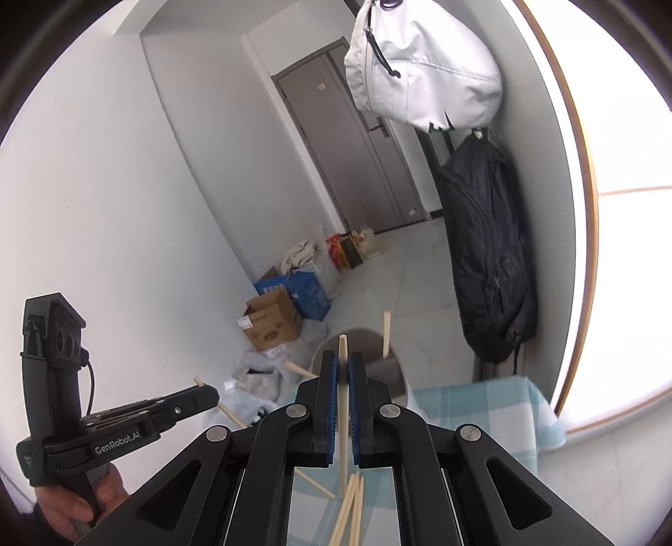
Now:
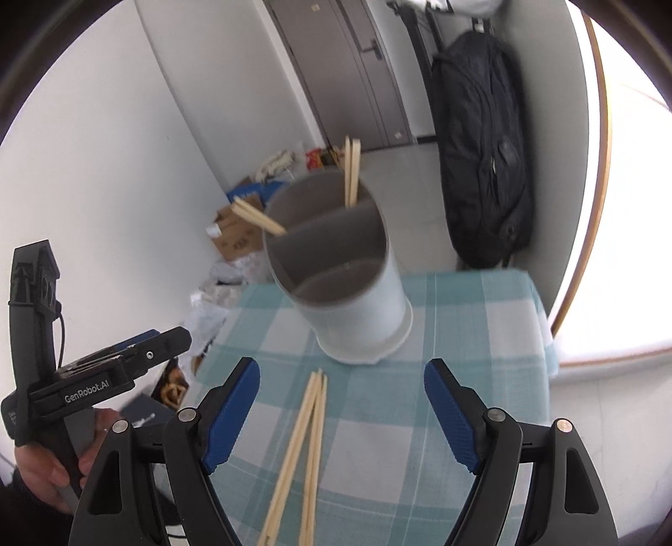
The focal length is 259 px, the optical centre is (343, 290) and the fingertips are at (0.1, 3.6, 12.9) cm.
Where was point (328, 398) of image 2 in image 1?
[364, 492]
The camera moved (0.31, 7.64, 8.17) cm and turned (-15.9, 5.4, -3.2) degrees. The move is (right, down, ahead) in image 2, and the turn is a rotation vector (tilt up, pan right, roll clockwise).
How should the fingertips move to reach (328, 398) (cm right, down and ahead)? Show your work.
Match in image 1: (364, 492)
Lens distortion: too large to triangulate
Depth by eye ≈ 25.7 cm
Right of the camera ≈ -1.6 cm
Down from the camera ≈ 11.4 cm
From the fingertips = (right, down, depth) - fingertips = (-1.6, 11.4, 25.7) - (0.1, 3.6, 12.9) = (-1.7, 7.8, 12.8) cm
Is that point where the fingertips would close? no
